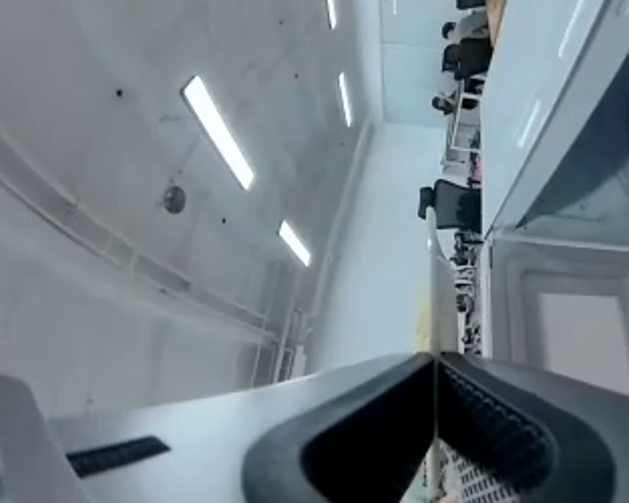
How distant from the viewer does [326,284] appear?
5.707 m

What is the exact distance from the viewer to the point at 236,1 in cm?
308.3

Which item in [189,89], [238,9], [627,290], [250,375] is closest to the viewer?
[627,290]

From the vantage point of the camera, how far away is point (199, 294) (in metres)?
3.609

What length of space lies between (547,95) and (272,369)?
17.798 feet

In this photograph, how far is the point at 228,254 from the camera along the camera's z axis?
4319 millimetres

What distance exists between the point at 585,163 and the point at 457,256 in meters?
5.313

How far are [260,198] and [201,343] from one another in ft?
7.043

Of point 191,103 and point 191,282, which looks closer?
point 191,103

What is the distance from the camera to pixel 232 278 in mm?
4484

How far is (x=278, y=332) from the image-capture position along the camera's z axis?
5.309m

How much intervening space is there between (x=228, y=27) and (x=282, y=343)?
4.442 metres

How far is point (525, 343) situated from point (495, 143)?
0.232 meters

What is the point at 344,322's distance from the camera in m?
5.524

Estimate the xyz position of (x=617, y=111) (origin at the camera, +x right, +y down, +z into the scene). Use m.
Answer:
(0.403, -0.194, 0.247)

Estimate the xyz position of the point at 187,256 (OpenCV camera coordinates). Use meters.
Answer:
(-1.428, 0.071, 3.628)

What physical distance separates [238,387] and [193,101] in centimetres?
389.4

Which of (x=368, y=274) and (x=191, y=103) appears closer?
(x=191, y=103)

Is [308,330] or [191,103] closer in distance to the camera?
[191,103]

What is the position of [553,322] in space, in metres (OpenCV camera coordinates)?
(0.238, 0.084, 0.247)

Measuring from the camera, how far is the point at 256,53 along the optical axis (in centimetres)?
373.6

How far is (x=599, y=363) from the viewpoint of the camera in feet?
0.702

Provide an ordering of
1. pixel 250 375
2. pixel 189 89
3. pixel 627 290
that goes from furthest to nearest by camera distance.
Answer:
pixel 250 375 → pixel 189 89 → pixel 627 290
